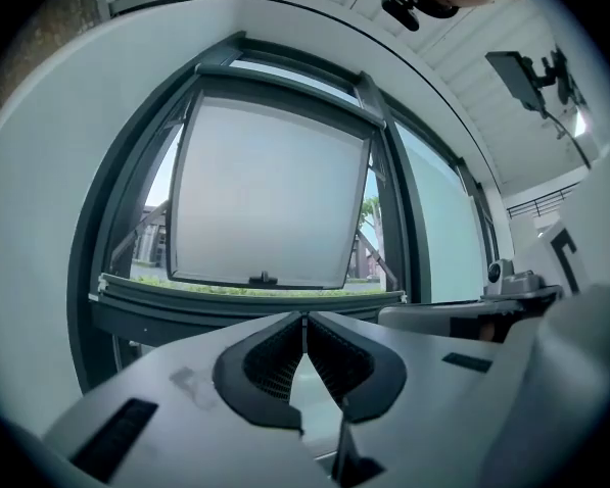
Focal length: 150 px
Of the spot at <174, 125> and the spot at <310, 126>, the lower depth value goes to the spot at <174, 125>.
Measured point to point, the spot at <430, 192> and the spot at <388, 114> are 516 millimetres apart.
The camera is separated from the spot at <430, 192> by 765 millimetres.
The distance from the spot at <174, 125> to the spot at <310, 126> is 536 millimetres.
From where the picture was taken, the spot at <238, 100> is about 450 millimetres away.
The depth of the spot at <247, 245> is 600 millimetres.
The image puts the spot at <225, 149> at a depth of 494 millimetres.
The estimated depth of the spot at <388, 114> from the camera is 592 millimetres.
